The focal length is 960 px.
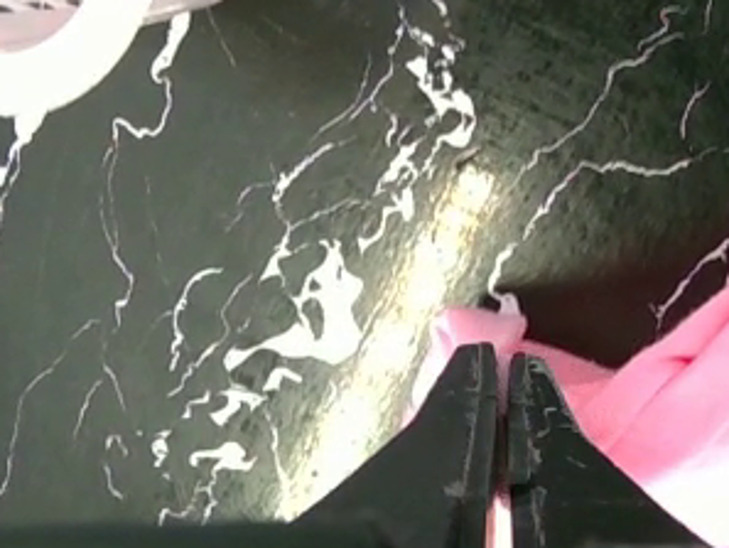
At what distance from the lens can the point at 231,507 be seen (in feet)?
1.119

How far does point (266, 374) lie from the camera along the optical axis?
0.331 metres

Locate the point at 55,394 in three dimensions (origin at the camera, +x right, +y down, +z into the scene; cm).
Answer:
(-10.8, 4.2, 36.0)

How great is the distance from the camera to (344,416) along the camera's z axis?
0.323 meters

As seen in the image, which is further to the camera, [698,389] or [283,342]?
[283,342]

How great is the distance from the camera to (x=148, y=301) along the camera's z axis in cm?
34.3

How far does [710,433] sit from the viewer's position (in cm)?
23.5

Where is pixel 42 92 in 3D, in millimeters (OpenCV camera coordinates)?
(-70, -40, 223)

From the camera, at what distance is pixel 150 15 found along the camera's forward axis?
0.887 feet

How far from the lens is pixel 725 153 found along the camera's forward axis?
0.892 feet

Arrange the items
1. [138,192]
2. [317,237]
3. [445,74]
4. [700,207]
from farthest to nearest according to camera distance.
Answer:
[138,192], [317,237], [445,74], [700,207]

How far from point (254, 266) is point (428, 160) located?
0.229ft

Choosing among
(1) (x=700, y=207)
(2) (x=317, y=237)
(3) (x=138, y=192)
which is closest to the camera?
(1) (x=700, y=207)

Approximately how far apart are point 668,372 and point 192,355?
0.167m

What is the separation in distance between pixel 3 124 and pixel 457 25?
0.166 m

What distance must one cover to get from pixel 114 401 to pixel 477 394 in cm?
25.3

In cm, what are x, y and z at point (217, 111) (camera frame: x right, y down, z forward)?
(-4.8, -5.4, 32.6)

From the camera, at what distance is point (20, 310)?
0.361m

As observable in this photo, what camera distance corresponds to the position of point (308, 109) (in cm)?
31.6

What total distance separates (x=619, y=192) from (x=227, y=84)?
0.438 feet

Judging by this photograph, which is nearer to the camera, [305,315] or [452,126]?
[452,126]

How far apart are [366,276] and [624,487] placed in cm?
22.7
